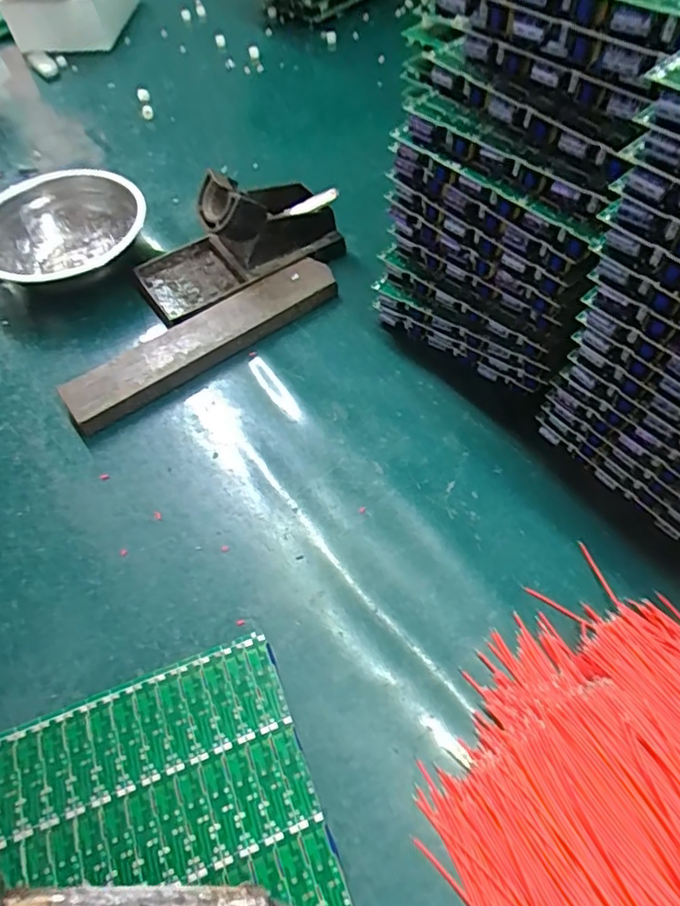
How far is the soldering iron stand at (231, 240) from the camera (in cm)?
42.1
